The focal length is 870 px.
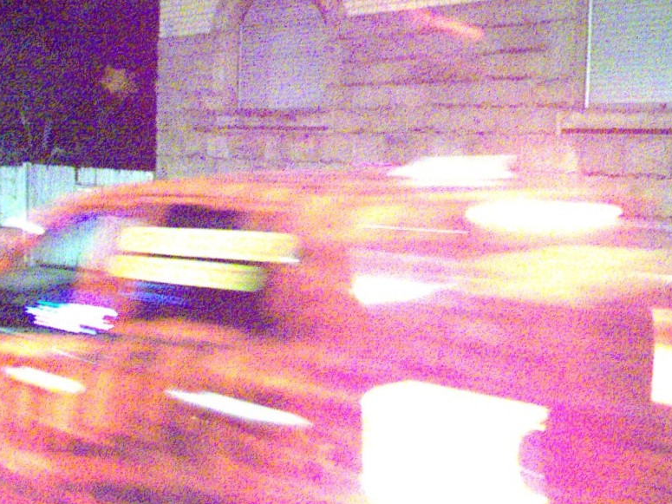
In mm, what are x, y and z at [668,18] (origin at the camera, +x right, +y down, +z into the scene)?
(2567, -1739, 6364)

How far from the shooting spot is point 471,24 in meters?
7.45

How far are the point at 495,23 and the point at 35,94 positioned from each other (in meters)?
12.7

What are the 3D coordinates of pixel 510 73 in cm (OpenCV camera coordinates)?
(149, -147, 718)

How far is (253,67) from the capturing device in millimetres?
10034

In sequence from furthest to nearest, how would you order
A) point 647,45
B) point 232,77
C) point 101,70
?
point 101,70 > point 232,77 > point 647,45

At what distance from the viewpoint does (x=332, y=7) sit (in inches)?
343

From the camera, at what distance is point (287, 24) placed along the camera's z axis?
9567 mm

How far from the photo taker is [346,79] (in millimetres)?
8582

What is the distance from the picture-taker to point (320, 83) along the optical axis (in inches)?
363

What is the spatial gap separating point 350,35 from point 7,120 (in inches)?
430

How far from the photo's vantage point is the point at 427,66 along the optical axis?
7.82 m

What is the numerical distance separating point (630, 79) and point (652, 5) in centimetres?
58

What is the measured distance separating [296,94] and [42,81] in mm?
10269

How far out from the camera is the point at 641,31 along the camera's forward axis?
6546 millimetres

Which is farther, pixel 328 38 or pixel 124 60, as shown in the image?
pixel 124 60

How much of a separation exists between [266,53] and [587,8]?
416cm

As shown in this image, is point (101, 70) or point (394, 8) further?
point (101, 70)

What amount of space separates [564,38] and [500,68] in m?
0.66

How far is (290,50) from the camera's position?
9532 mm

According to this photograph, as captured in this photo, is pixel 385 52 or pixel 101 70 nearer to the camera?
pixel 385 52

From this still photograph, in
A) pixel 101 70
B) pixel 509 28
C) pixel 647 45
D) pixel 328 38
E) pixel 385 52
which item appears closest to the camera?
pixel 647 45

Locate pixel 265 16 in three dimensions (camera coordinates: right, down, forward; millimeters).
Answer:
(-787, -2601, 9765)
